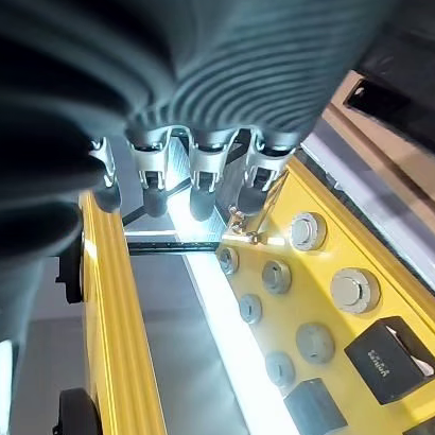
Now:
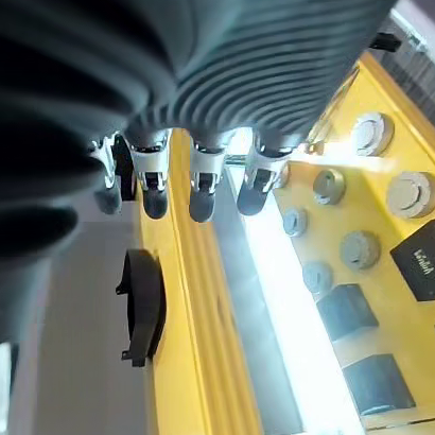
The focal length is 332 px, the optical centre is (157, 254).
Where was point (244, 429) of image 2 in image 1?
out of view
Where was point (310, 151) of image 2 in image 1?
[254, 241]
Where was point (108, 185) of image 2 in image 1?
on the gripper
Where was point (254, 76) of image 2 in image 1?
on the gripper
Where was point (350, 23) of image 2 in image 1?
on the gripper
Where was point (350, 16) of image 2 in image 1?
on the gripper
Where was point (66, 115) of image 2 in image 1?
on the gripper
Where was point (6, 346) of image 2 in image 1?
on the gripper
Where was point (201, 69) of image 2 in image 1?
on the gripper
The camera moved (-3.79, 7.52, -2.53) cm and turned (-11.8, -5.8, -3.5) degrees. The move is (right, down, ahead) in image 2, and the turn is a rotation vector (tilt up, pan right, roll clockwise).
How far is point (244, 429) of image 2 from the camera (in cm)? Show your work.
Same point in image 1: out of view, so can't triangulate
Depth ≈ 32.5 cm
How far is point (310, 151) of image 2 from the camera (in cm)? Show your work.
Same point in image 1: (254, 241)
Lens distortion: small
Without the rotation = (254, 241) rotated by (11.8, 5.8, 3.5) degrees = (298, 177)
Parallax in y = 177 - 151 = 26 px
Pixels from centre = 177 - 254 = -77 px
Depth = (focal length × move down - pixels from centre × move ahead) / parallax = (332 × 7.52 - (-77) × (-2.53)) / 26 = (2496.64 - 194.81) / 26 = 2301.83 / 26 = 88.5 cm
